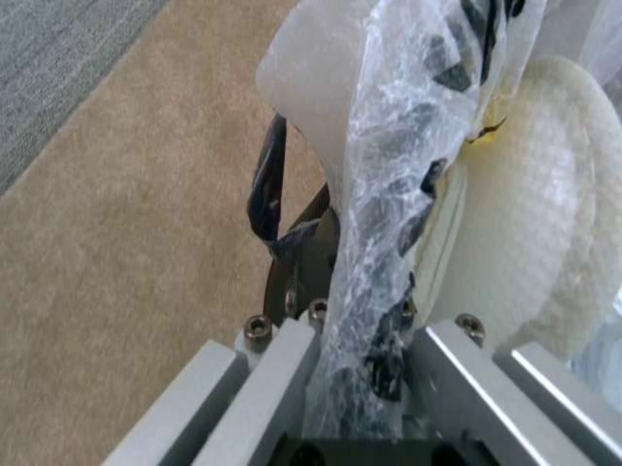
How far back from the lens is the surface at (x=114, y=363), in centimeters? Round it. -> 35 centimeters
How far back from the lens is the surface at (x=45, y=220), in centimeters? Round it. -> 39 centimeters
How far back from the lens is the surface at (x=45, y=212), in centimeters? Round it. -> 39 centimeters
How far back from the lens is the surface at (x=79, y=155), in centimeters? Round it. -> 44 centimeters
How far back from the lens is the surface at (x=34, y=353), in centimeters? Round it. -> 33 centimeters
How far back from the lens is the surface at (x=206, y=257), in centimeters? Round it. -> 43 centimeters
